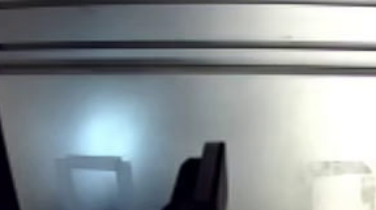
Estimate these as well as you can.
Can you tell how far the point at (351, 95) is from the camera?
a. 5659 mm b. 535 mm c. 2578 mm d. 1174 mm
=> b. 535 mm
The point at (47, 55) is how far from the camera?
a. 60 mm b. 567 mm c. 127 mm d. 268 mm
=> b. 567 mm
Tell me the distance between the point at (47, 55) and the point at (351, 95).
a. 350 mm b. 917 mm c. 1484 mm d. 566 mm
=> a. 350 mm
Is the gap between the camera and the point at (312, 144) smaller than 1300 mm?
a. No b. Yes
=> b. Yes
So how far away from us is the point at (269, 102) in this picture?
a. 1141 mm b. 547 mm
=> b. 547 mm
